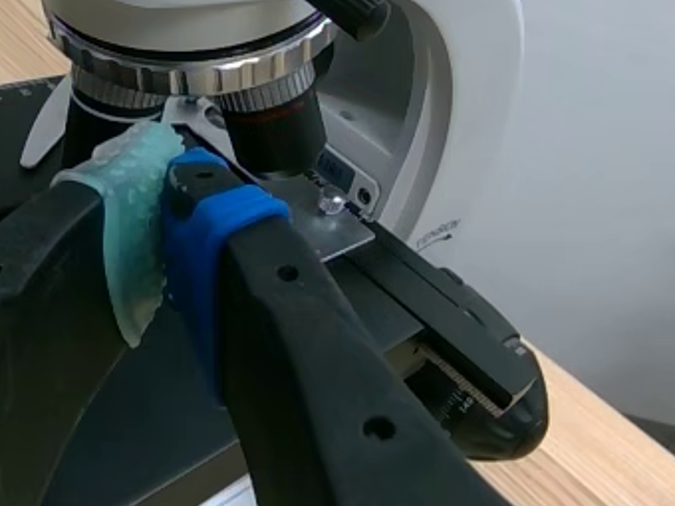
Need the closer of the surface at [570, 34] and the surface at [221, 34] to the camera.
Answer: The surface at [221, 34]
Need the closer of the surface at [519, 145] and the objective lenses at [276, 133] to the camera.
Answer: The objective lenses at [276, 133]
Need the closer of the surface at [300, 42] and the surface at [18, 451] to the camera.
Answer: The surface at [18, 451]
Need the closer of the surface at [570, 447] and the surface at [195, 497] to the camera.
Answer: The surface at [195, 497]
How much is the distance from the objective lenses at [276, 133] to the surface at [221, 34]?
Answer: 3.7 cm
